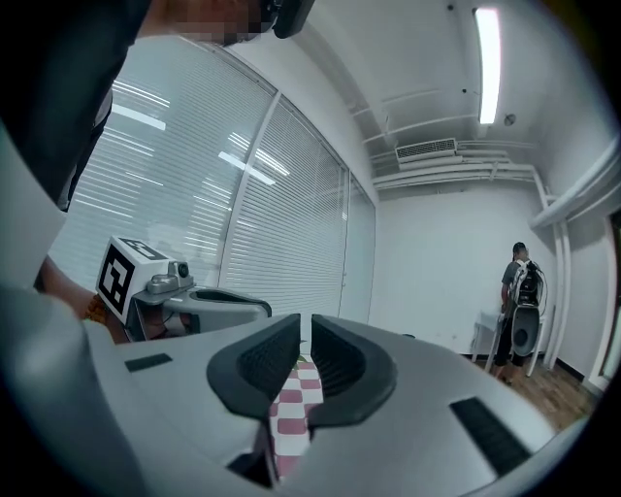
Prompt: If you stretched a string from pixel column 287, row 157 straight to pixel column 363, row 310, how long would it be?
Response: 207.3 cm

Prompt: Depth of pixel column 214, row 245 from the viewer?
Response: 57.2 cm

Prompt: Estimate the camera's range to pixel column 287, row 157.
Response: 90.6 cm

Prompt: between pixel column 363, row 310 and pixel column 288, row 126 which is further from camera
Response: Pixel column 363, row 310

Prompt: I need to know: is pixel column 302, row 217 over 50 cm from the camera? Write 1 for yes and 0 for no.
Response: 1

